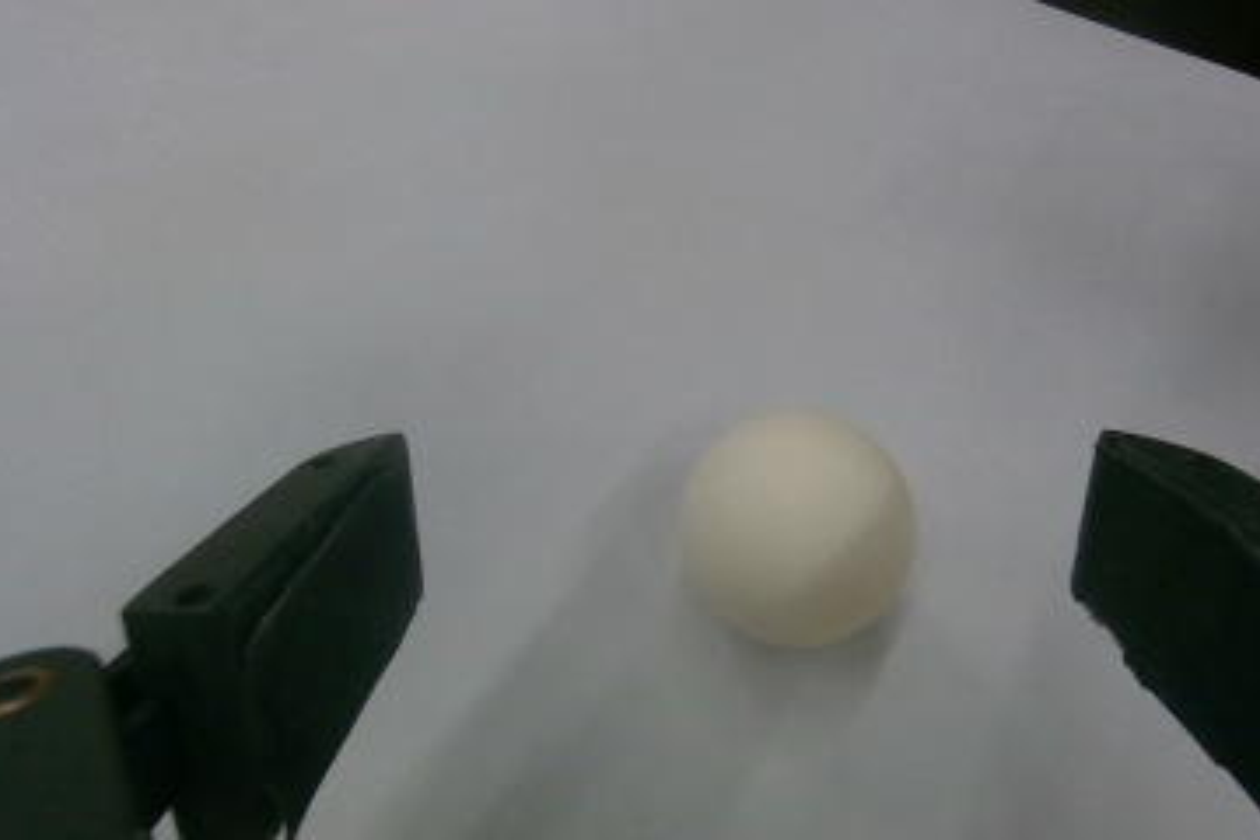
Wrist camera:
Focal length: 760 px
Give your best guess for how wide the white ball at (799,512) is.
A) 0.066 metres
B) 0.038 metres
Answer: B
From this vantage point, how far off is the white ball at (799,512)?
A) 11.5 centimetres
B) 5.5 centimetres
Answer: A
